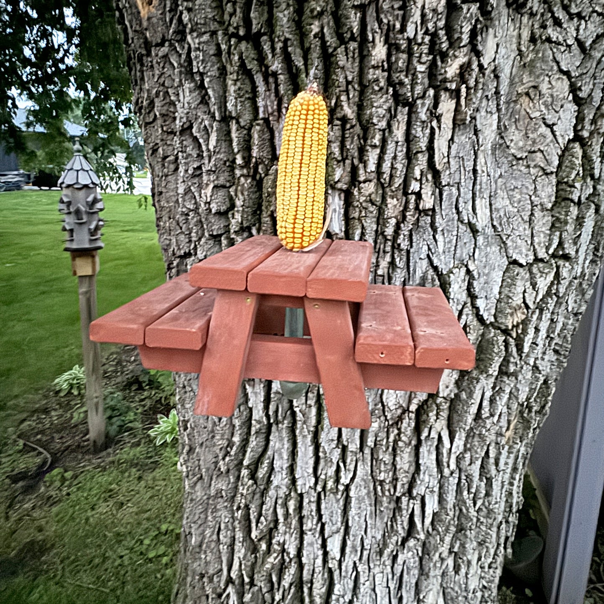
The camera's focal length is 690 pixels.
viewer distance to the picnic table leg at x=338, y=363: 69 cm
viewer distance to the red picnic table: 69 cm
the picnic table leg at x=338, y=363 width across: 4 cm
